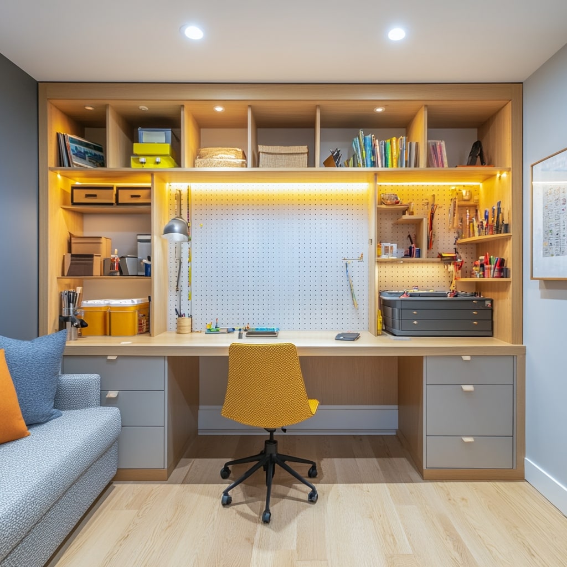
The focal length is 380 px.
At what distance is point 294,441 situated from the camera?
289 centimetres

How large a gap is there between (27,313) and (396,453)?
2.65 meters

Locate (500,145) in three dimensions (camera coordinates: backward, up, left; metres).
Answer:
(-2.57, 0.94, -1.48)

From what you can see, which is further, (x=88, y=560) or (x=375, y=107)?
(x=375, y=107)

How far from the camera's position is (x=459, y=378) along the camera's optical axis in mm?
2316

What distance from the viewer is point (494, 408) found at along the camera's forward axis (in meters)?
2.32

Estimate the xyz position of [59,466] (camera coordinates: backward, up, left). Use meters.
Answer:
(-1.58, -0.77, 0.94)

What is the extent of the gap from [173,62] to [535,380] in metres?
2.88

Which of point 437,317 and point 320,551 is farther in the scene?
point 437,317

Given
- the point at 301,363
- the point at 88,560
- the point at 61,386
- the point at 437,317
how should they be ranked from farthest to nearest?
the point at 301,363 > the point at 437,317 > the point at 61,386 > the point at 88,560

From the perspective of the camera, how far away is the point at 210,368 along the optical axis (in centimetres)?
303

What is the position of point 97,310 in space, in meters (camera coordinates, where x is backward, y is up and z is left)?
(-2.62, -0.19, 1.30)

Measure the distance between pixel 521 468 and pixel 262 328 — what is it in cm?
188

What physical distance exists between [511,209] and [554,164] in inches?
15.4

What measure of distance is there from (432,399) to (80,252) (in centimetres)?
259

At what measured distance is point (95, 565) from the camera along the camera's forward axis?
1.64 m

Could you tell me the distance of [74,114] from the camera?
2.72 meters

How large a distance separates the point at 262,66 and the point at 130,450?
247 cm

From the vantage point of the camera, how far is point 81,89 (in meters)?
2.47

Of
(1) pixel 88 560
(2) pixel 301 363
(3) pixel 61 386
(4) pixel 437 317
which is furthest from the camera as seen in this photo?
(2) pixel 301 363

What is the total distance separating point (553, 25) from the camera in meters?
1.87

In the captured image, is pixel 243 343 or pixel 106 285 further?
pixel 106 285

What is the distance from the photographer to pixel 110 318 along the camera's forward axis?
104 inches
